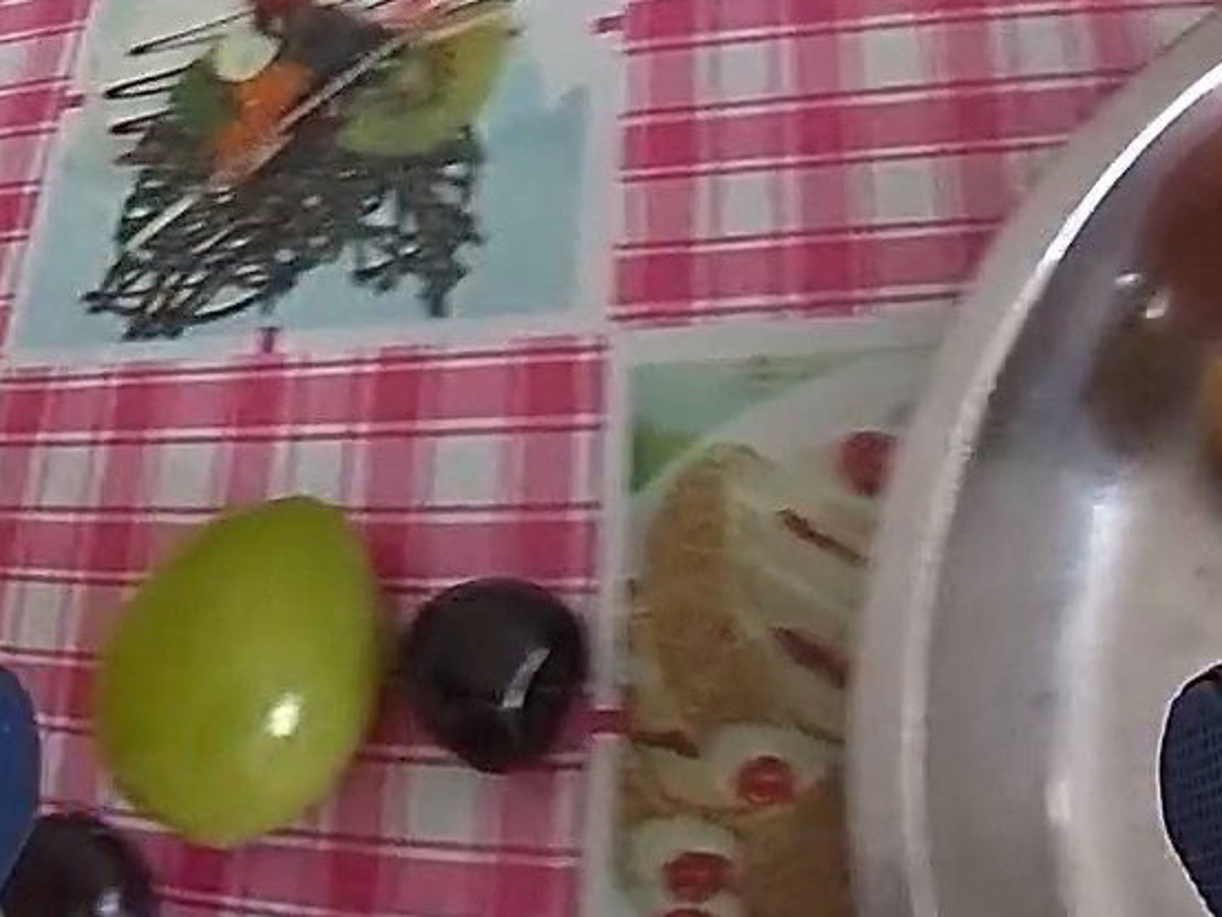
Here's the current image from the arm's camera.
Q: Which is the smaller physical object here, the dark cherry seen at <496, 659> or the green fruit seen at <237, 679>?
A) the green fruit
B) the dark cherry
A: B
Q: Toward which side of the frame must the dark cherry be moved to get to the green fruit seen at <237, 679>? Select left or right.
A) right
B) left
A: B
